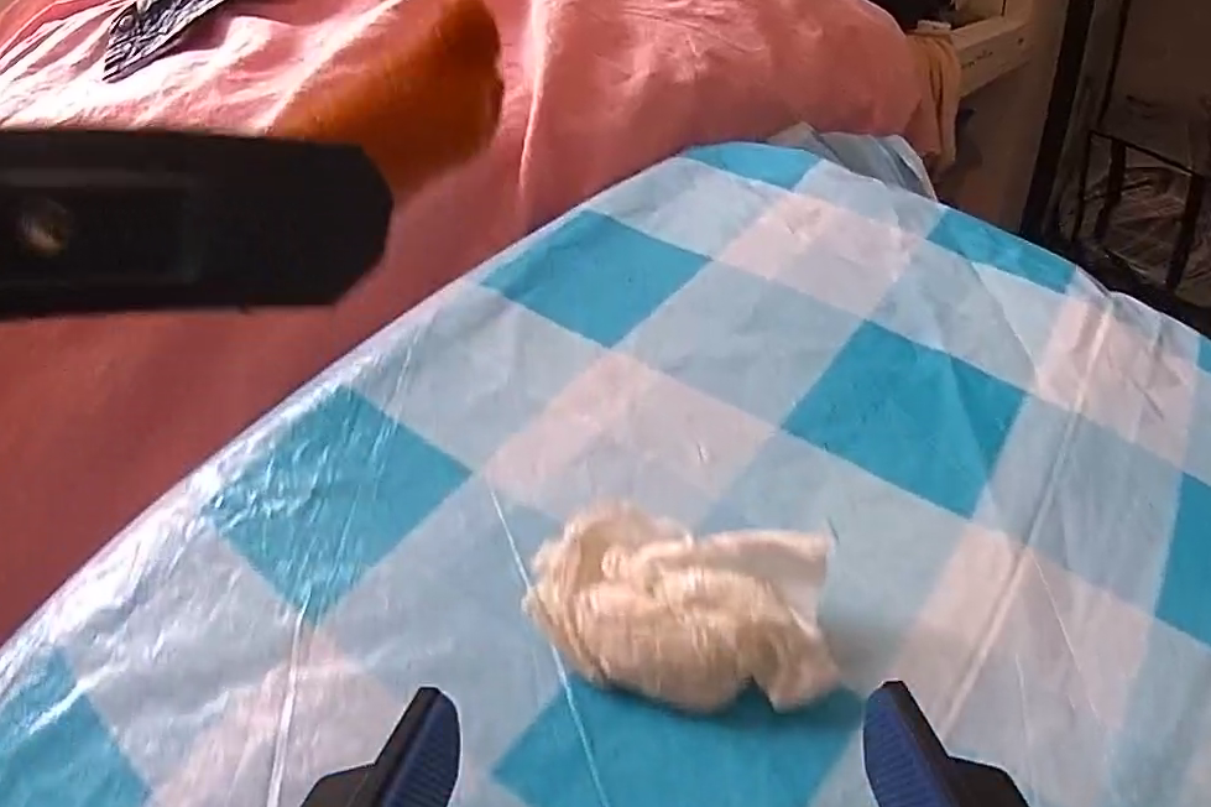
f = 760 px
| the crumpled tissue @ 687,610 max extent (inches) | 2.4 |
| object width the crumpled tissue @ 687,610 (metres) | 0.037 |
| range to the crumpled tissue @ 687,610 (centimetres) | 14.9 |
